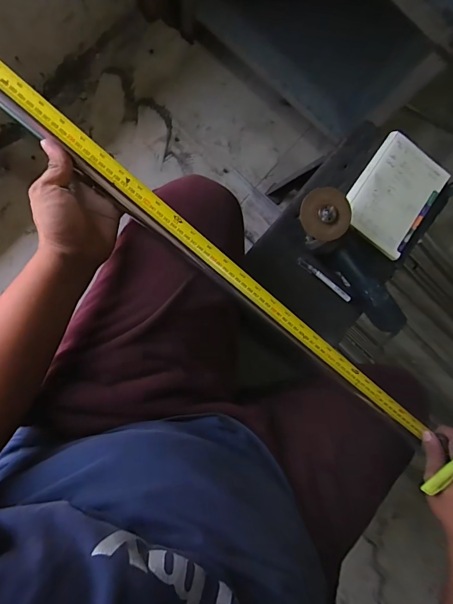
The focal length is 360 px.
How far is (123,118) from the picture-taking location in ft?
3.419

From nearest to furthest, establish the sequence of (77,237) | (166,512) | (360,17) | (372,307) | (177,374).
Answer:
(166,512)
(77,237)
(177,374)
(372,307)
(360,17)

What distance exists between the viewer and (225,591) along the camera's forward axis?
0.842ft

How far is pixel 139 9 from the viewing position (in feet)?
3.298

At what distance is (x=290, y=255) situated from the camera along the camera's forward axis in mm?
682

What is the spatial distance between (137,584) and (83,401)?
0.231 meters

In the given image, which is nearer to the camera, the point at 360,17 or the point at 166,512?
the point at 166,512

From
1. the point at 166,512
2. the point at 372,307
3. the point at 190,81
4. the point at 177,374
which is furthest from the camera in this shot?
the point at 190,81

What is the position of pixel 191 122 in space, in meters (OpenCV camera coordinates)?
(-0.103, -0.535, 1.065)

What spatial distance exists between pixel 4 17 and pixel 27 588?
1010 mm

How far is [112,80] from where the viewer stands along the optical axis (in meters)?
1.039

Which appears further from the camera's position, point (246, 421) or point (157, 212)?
point (246, 421)

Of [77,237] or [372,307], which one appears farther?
[372,307]

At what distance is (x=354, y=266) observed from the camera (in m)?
0.638

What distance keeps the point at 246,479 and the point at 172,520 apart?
101 mm

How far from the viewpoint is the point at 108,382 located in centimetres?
41.6

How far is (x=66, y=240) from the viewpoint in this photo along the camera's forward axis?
390 mm

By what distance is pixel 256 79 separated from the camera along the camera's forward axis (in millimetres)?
1060

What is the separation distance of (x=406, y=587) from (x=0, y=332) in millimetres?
1222

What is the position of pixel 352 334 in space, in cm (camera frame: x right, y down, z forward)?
(37.6, 9.6, 105.5)

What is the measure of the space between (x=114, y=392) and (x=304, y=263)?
0.424m

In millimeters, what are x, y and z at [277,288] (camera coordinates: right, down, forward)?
(102, -27, 713)

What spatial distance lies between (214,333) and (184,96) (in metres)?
0.875
